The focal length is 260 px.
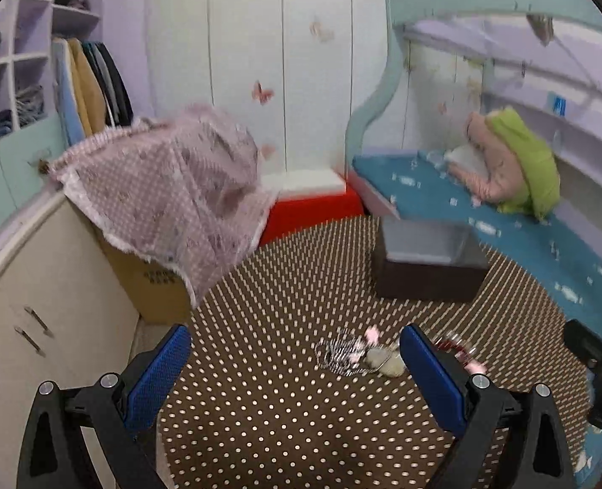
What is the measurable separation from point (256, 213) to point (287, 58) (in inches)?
35.13

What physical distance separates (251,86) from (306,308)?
134.0cm

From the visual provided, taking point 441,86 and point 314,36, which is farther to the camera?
point 441,86

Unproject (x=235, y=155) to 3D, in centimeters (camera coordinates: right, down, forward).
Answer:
(-29.4, -40.6, 110.1)

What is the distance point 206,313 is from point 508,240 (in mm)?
1178

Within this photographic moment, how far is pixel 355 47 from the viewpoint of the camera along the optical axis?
1.159 metres

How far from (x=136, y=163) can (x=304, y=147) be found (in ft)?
3.445

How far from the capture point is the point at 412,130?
1519mm

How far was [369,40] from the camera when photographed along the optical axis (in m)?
1.135

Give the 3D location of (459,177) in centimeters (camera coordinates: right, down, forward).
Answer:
(92.3, -39.7, 127.4)

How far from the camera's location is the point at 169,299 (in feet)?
3.245

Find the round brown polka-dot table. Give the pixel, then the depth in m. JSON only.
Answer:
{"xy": [279, 425], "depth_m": 0.190}

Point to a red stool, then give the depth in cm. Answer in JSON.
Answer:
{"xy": [317, 205], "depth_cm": 133.1}

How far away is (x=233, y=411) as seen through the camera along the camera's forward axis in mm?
200

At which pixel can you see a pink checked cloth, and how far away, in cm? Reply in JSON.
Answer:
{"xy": [169, 180], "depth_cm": 69.0}

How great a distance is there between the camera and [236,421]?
192mm

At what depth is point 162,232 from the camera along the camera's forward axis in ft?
2.560

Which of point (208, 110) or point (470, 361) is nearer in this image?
point (470, 361)

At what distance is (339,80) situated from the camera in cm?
127.7

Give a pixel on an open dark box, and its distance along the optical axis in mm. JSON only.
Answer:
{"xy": [426, 256], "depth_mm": 270}

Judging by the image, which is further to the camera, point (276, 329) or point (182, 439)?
point (276, 329)
